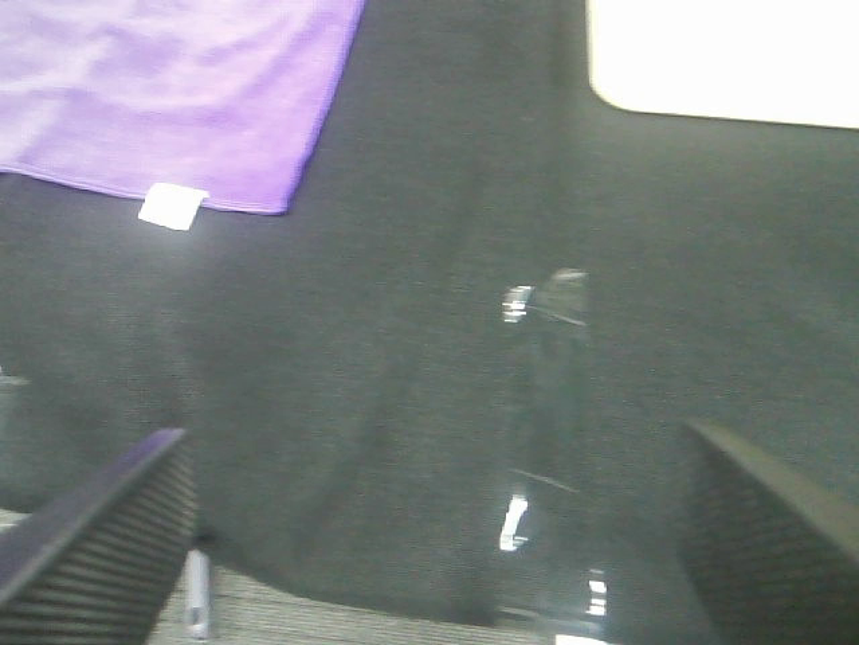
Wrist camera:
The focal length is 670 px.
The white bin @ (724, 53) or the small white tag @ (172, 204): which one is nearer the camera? the small white tag
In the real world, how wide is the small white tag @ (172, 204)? 3 cm
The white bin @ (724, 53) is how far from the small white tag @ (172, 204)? 41 cm
